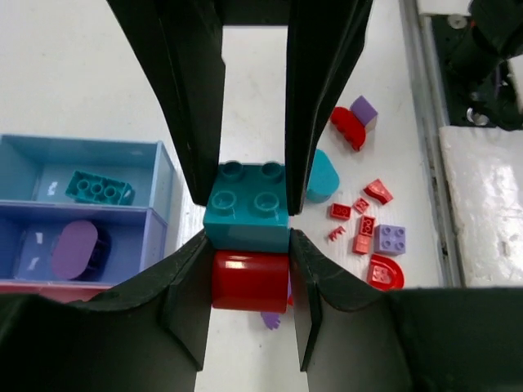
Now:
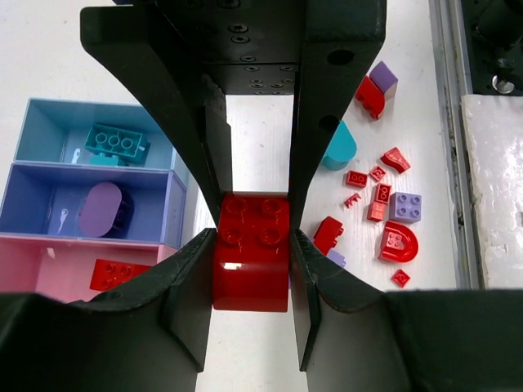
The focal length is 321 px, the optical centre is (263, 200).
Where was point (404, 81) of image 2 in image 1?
[383, 114]
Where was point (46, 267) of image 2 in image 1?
hidden
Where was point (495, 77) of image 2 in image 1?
[470, 109]
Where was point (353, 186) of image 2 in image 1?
[337, 219]
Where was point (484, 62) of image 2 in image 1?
[458, 95]
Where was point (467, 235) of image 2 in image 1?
[451, 266]
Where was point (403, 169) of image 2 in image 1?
[386, 200]
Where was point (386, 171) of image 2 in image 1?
[370, 203]
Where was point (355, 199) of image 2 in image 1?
[340, 232]
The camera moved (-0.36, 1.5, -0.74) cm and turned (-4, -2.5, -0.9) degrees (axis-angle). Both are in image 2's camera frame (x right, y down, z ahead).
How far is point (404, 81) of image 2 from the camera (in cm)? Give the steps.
Match in image 1: (383, 114)
Lens distortion: small
With the camera's turn undone = (383, 114) rotated by (4, 2.5, 0.9) degrees = (404, 90)
Disparity in y = 90 - 81 = 9 px, too small to triangulate
Depth ~ 44.1 cm
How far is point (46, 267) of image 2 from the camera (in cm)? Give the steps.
Match in image 1: hidden, so can't triangulate
Depth ~ 36.6 cm
